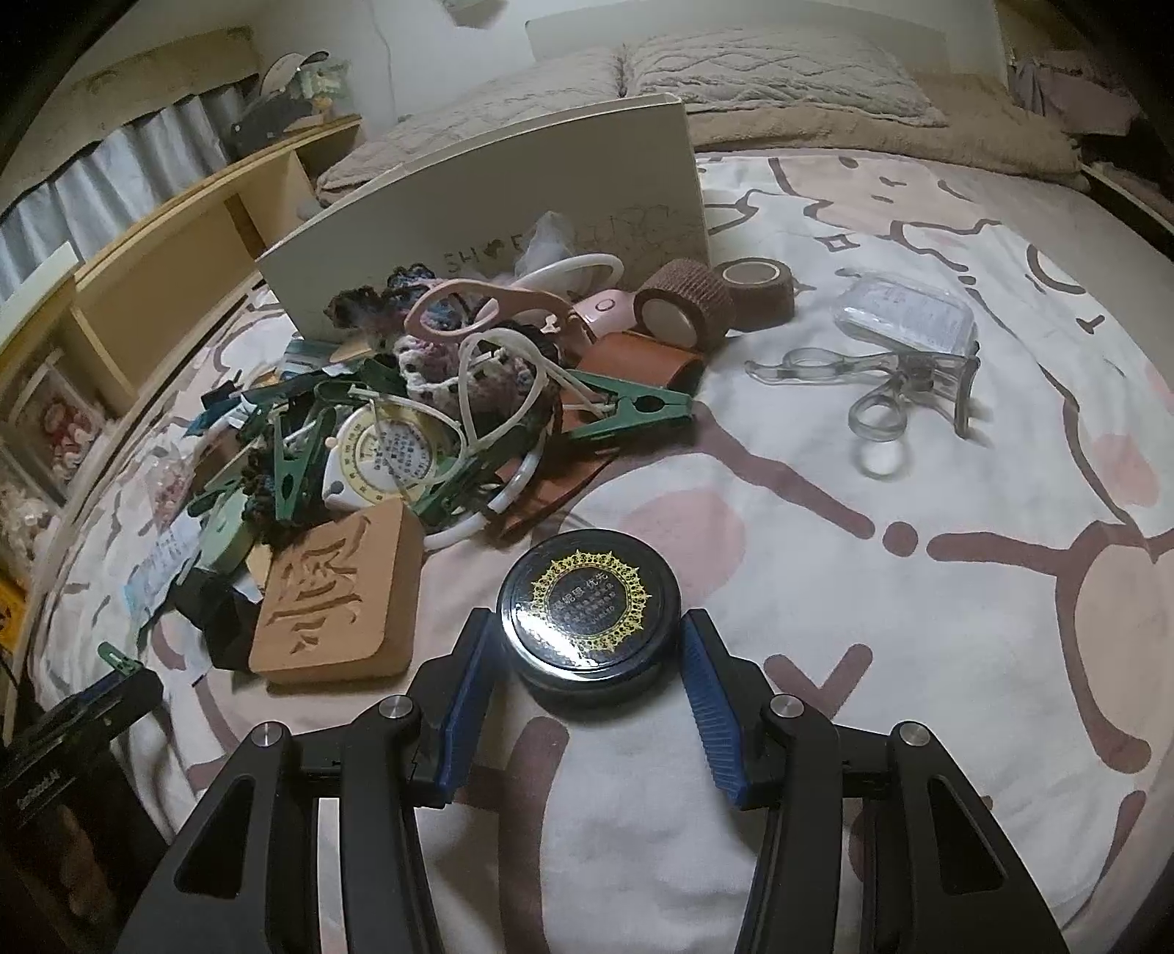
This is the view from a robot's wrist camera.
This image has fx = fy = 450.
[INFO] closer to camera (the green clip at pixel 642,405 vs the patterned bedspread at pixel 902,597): the patterned bedspread
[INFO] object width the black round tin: 4.5 centimeters
